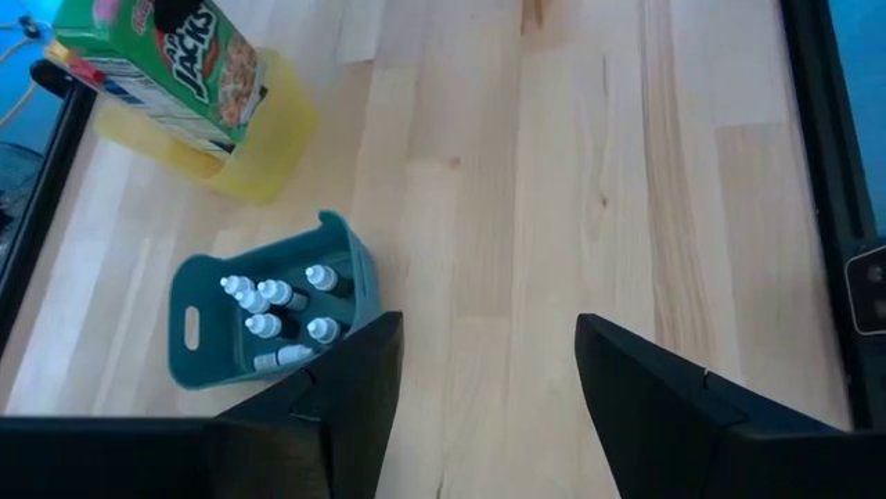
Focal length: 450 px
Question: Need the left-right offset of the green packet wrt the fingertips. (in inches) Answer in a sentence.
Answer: I need to move sideways to line up with the green packet, and the move is 7.7 inches to the left.

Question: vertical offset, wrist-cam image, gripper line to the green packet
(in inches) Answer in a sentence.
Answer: For the arm to point straight at the green packet, its up/down shift in the gripper's own frame is 2.6 inches up.

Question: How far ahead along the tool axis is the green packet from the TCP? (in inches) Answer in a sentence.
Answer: Depth-wise, along the approach, the green packet lies in front of the fingers by 9.4 inches.

